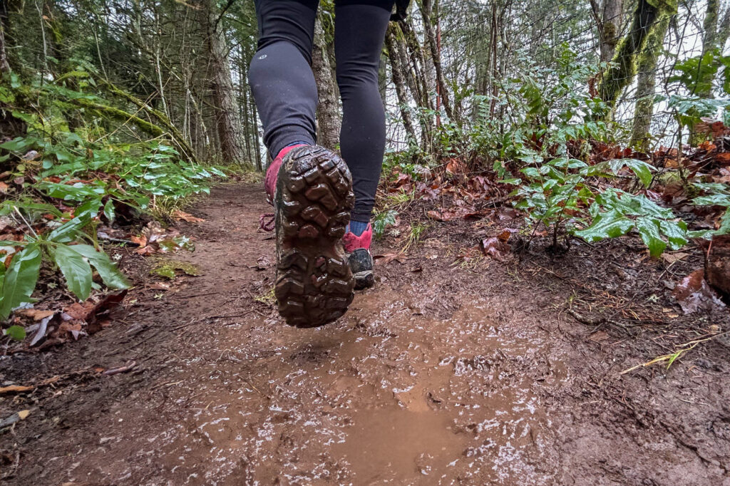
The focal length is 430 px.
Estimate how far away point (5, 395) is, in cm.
64.4
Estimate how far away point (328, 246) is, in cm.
67.2
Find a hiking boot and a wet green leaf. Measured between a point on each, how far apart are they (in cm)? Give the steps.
Hiking boot: at (312, 236), depth ≈ 65.3 cm
Wet green leaf: at (73, 271), depth ≈ 63.4 cm
Difference in the image plane ≈ 35.4 cm
Depth difference = 65.3 - 63.4 = 1.9 cm
Distance = √(difference in the image plane² + depth difference²) = √(35.4² + 1.9²) = 35.5 cm
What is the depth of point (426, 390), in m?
0.642
